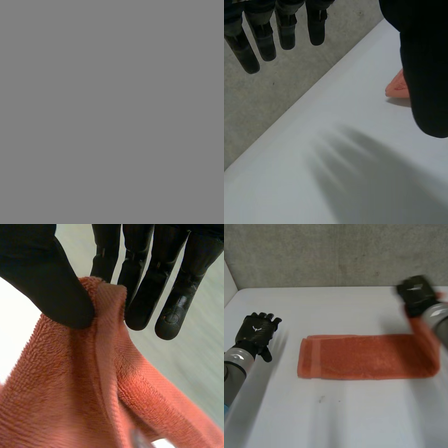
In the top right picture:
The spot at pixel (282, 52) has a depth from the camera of 61.0cm.
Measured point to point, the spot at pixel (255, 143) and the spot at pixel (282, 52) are 32.2cm apart.
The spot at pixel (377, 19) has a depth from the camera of 73.3cm.
